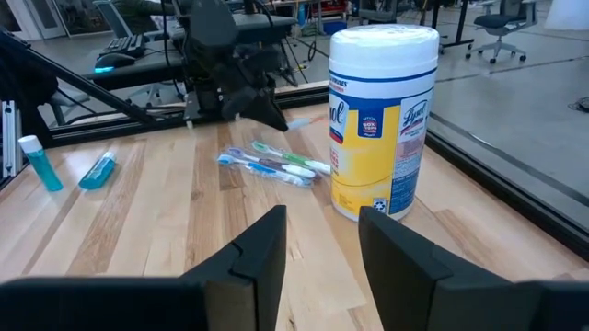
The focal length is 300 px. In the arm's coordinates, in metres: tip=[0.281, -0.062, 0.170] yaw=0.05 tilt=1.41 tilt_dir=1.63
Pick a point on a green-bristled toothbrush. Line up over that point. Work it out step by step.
Green-bristled toothbrush: pixel (295, 159)
Where the gripper would land: below the image
Gap right in the image ≈ -0.021 m
Gap up in the image ≈ 0.356 m
Image right, in the arm's axes = (cos(yaw), sin(yaw)) = (cos(0.05), sin(0.05)) = (0.999, 0.050)
Image up, in the arm's axes = (-sin(yaw), cos(yaw)) = (-0.050, 0.999)
Move = gap right · image right + gap up · image up = -0.021 · (0.999, 0.050) + 0.356 · (-0.050, 0.999) = (-0.039, 0.355) m
Goal = tip + move = (0.281, -0.062) + (-0.039, 0.355) = (0.242, 0.293) m
Length of the move = √((-0.039)² + 0.355²) = 0.357 m
Lined up to begin with (within 0.02 m)? 0.357 ≥ 0.02, so no
